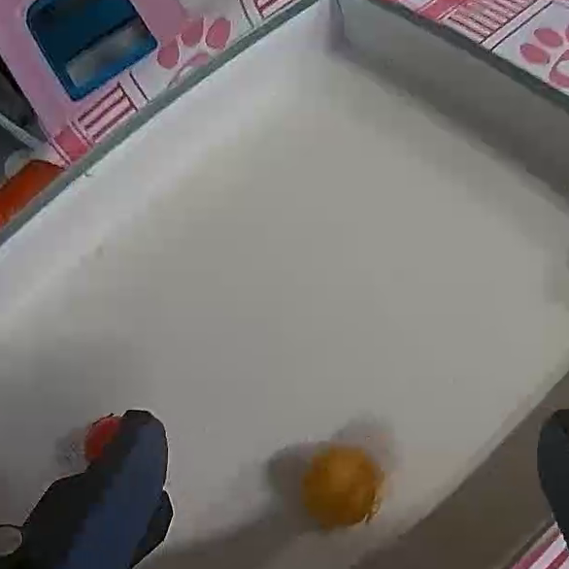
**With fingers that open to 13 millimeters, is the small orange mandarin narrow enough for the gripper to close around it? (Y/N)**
N.

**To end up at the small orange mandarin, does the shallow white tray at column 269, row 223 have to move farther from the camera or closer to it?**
closer

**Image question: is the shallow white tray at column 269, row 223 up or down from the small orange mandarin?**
up

